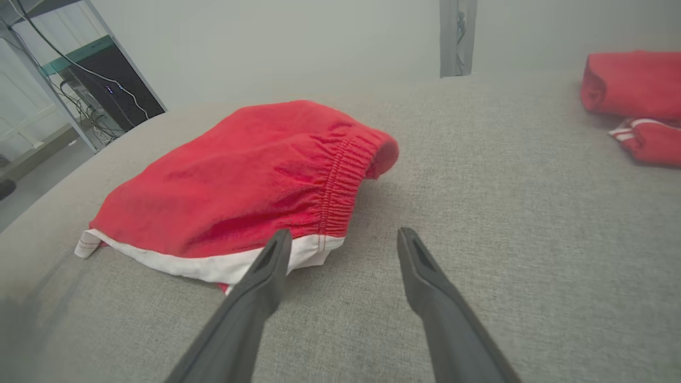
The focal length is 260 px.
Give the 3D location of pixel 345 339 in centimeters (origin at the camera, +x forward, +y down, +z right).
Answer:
(13.7, 7.9, 0.2)

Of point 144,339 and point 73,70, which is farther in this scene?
point 73,70

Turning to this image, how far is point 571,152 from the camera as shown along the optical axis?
0.185 m

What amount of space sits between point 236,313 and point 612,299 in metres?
0.162

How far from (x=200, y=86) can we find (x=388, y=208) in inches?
34.33

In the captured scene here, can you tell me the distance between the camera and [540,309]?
0.122m

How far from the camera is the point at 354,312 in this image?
0.473ft

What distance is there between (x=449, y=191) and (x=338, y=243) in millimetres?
93

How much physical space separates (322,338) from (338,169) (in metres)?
0.092

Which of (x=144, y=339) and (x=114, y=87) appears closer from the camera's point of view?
(x=144, y=339)

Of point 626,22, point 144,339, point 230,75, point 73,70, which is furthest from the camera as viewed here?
point 73,70

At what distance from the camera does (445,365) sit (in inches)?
2.50

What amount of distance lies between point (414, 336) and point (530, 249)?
0.261ft

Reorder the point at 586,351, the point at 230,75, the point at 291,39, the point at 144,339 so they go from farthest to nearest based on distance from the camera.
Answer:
1. the point at 230,75
2. the point at 291,39
3. the point at 144,339
4. the point at 586,351

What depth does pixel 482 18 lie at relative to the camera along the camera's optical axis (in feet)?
1.642

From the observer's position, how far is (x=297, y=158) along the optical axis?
0.129 metres

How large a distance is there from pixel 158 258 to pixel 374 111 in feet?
0.814

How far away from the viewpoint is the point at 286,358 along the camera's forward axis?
5.47 inches

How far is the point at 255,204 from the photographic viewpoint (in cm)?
13.5

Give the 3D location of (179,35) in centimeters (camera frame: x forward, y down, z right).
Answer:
(71.9, -43.3, -45.4)

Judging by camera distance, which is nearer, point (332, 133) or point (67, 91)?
point (332, 133)

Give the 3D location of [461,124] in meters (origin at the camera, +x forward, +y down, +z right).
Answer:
(0.241, -0.060, 0.111)

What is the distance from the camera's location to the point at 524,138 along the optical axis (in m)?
0.207
